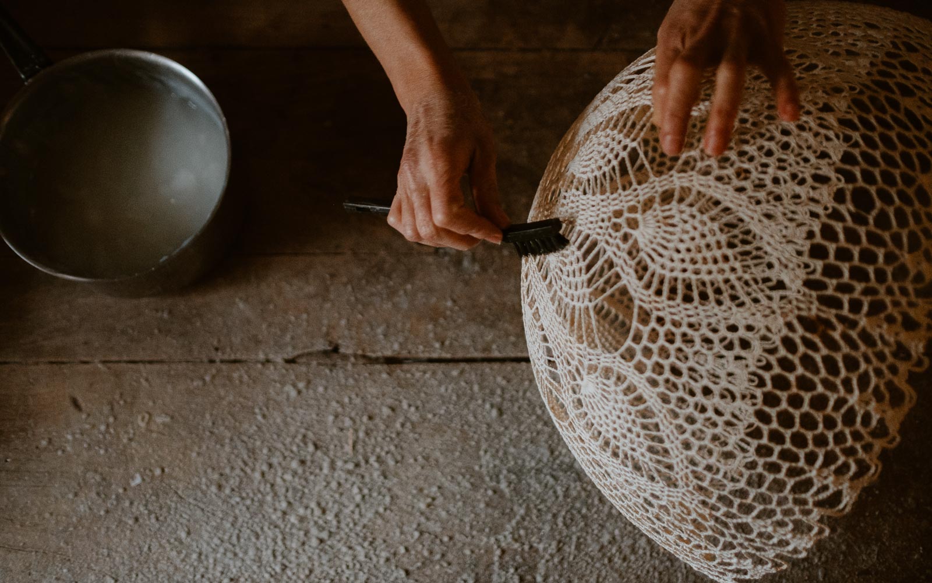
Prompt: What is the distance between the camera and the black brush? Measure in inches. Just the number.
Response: 21.9

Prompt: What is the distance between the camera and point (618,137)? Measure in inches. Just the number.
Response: 20.9

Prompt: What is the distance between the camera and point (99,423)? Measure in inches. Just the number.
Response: 31.7

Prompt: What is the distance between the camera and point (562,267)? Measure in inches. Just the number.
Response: 21.5

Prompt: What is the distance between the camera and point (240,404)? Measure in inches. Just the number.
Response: 31.7

